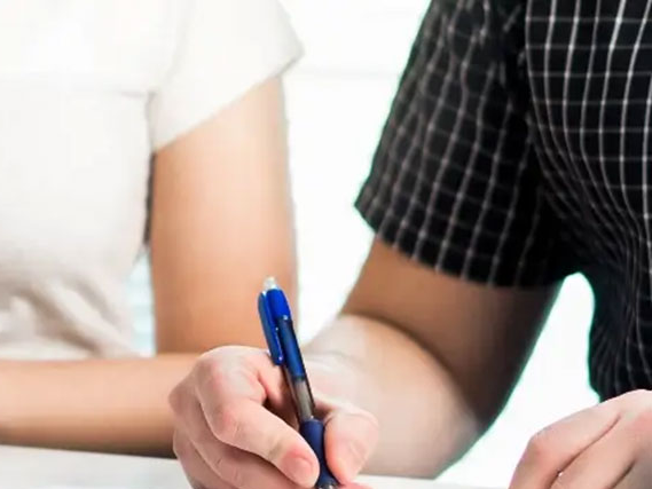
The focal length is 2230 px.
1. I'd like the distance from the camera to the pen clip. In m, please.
1.18 meters
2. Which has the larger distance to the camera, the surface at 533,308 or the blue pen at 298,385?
the surface at 533,308
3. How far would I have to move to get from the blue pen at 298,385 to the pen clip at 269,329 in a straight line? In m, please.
0.04 meters
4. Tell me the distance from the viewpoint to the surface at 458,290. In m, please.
1.48 meters
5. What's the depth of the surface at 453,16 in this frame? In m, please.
1.44 meters
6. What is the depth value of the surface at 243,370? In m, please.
1.17 meters
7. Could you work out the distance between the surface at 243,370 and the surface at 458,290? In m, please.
0.36 meters
